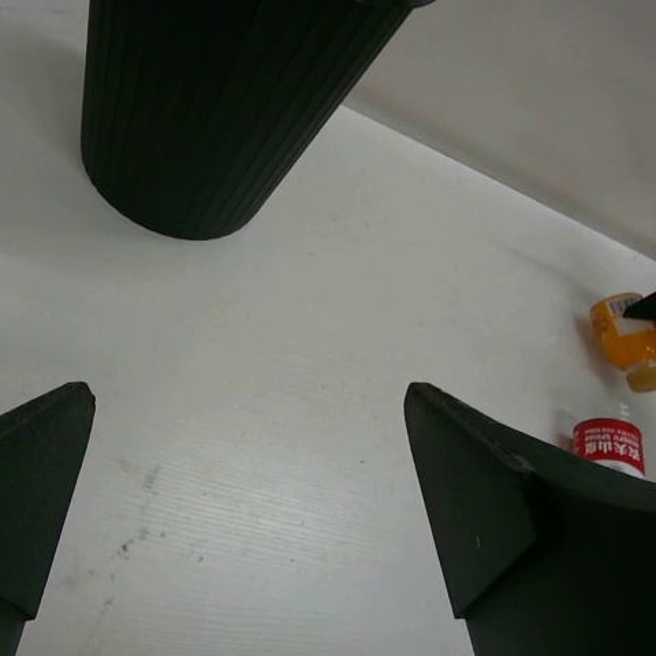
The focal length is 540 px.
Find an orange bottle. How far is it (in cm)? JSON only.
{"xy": [633, 345], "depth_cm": 64.7}
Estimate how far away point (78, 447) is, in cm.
13.6
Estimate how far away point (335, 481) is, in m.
0.448
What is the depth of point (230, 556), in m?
0.384
